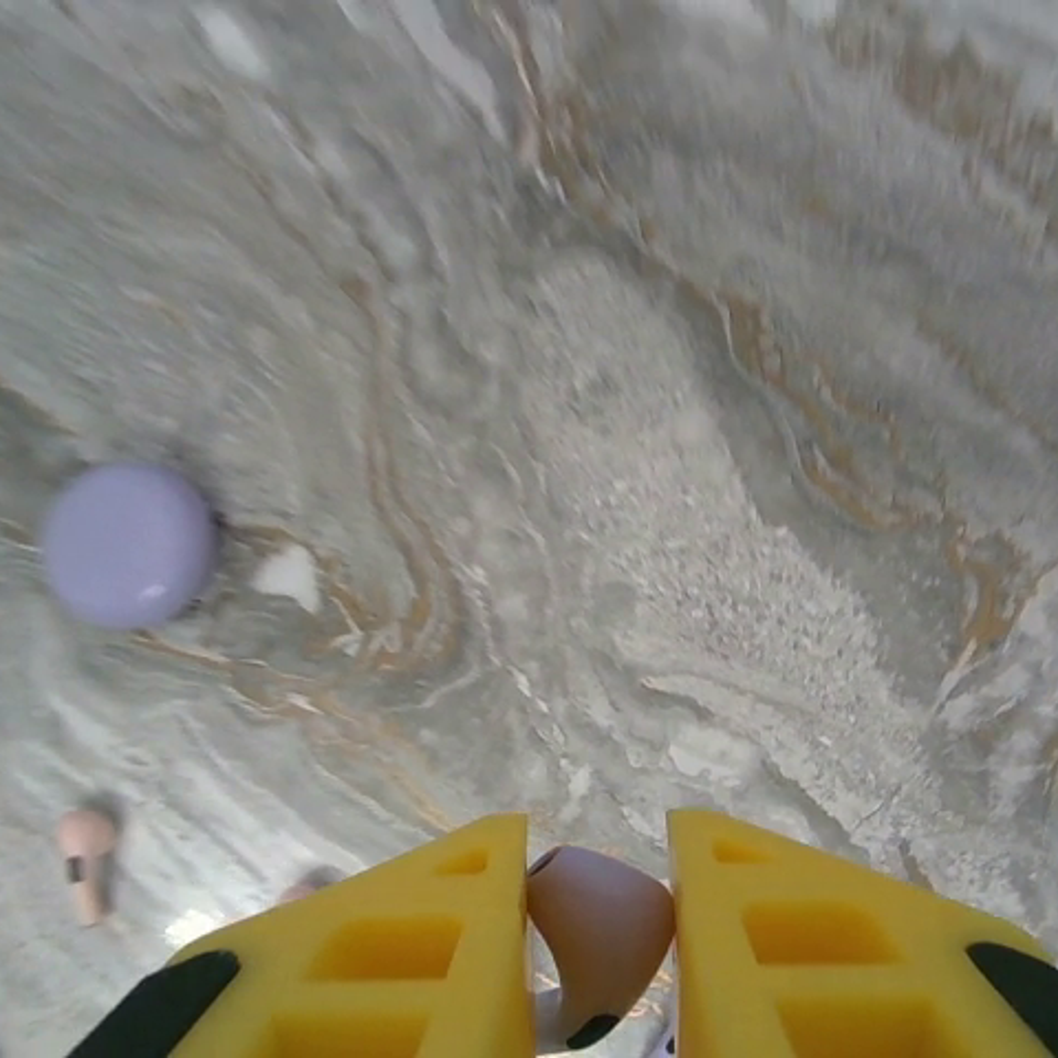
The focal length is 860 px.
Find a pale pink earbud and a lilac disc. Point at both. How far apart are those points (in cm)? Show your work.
Pale pink earbud: pixel (87, 836), depth ≈ 24.6 cm
Lilac disc: pixel (131, 530), depth ≈ 24.4 cm
Difference across the image ≈ 9.0 cm
Depth difference = 24.6 - 24.4 = 0.2 cm
Distance = √(difference across the image² + depth difference²) = √(9.0² + 0.2²) = 9.0 cm
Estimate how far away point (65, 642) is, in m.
0.264
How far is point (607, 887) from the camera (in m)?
0.094
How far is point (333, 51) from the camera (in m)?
0.277
